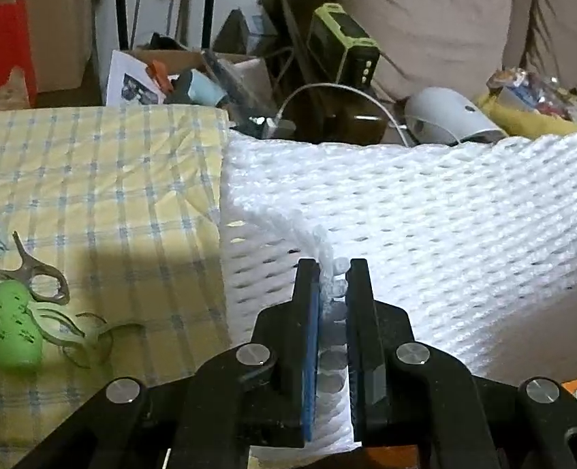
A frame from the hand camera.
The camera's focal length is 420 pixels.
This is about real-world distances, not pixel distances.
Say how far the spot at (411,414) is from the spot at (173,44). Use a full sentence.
The direct distance between the spot at (411,414) and the spot at (173,44) works out to 1.111m.

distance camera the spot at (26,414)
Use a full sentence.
From where the picture was taken, the spot at (26,414) is about 0.228m away.

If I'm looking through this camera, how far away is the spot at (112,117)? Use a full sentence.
The camera sees the spot at (112,117) at a depth of 0.449m.

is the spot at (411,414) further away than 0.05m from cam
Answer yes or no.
Yes.

